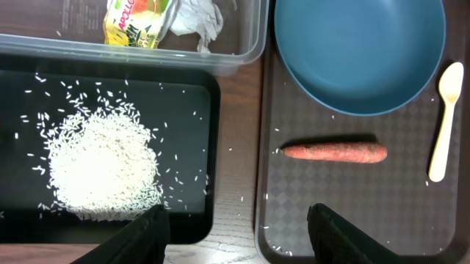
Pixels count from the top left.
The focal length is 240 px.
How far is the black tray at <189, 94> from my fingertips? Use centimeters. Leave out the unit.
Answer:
21.5
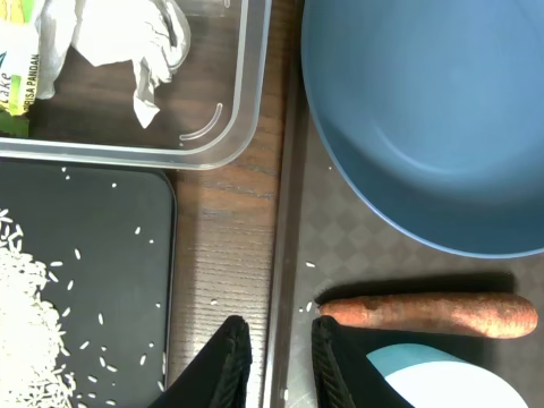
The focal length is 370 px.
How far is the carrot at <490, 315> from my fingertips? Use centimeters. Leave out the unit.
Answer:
17.1
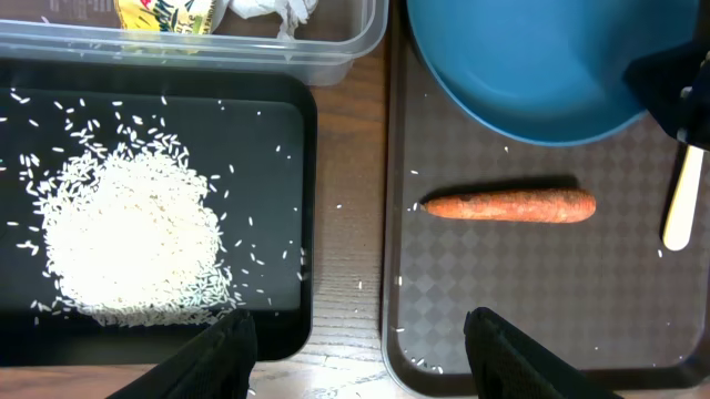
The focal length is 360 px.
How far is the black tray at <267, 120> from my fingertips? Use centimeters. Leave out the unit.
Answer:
20.2
